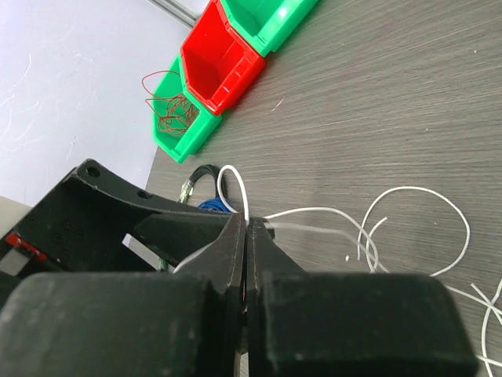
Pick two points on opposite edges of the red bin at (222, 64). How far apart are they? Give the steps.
Actual span ≈ 11.7 cm
Edge pixels: (187, 86), (239, 34)
Span in pixels = sqrt((239 - 187)^2 + (86 - 34)^2) = 74 px
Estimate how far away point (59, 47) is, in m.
0.679
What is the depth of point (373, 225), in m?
0.273
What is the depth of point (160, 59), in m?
0.821
